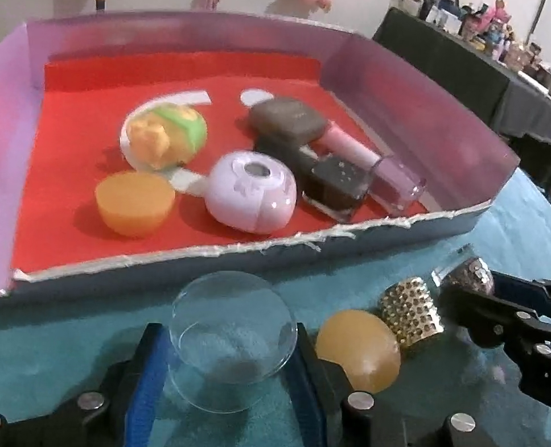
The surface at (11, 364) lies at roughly 10.0 centimeters from the camera.
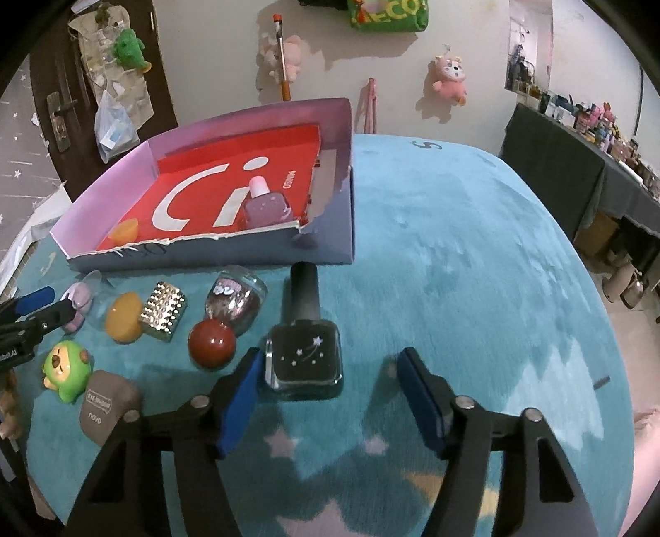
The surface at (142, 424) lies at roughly 5.2 centimeters from the camera.
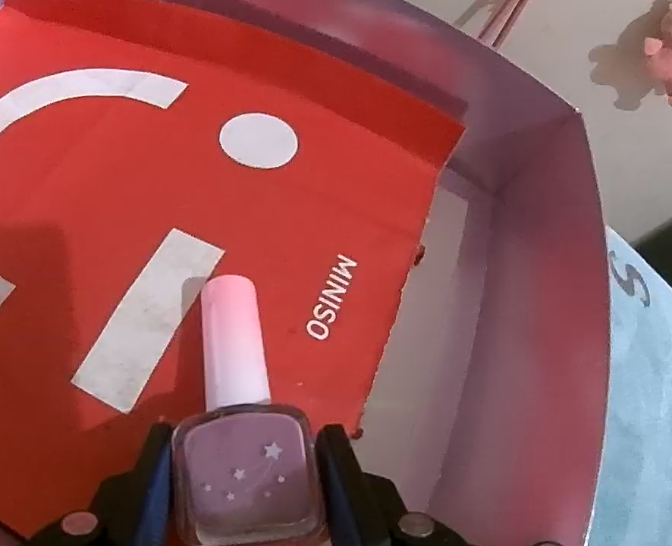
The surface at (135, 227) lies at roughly 15.0 centimeters from the camera.
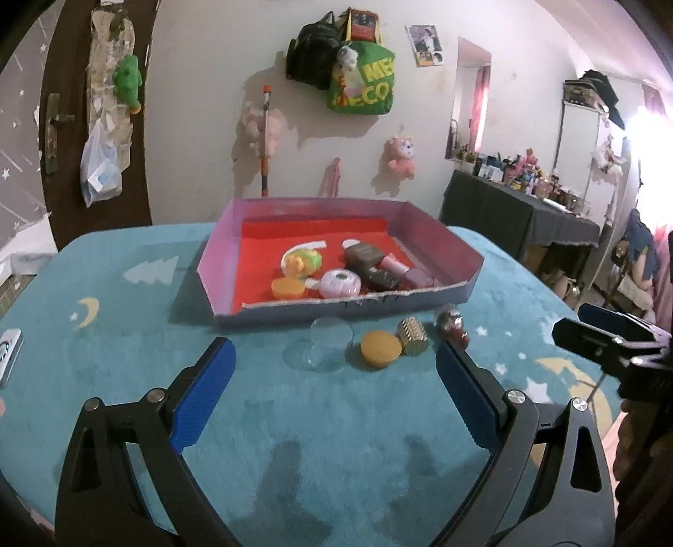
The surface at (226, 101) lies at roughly 100.9 centimeters from the camera.
